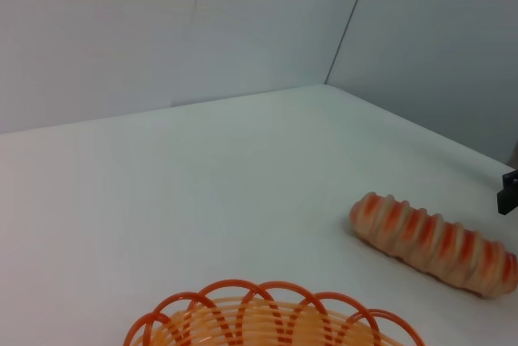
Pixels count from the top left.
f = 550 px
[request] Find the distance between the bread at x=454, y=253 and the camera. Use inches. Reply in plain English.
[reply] From the viewpoint of this photo, the bread at x=454, y=253 is 17.0 inches away.
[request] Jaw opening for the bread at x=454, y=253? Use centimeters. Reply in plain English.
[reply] The breadth of the bread at x=454, y=253 is about 4.5 centimeters.
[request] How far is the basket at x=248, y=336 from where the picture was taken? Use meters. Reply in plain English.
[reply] The basket at x=248, y=336 lies at roughly 0.310 meters from the camera.
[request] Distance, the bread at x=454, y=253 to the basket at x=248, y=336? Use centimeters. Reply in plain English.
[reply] The segment joining the bread at x=454, y=253 and the basket at x=248, y=336 has a length of 20.1 centimeters.
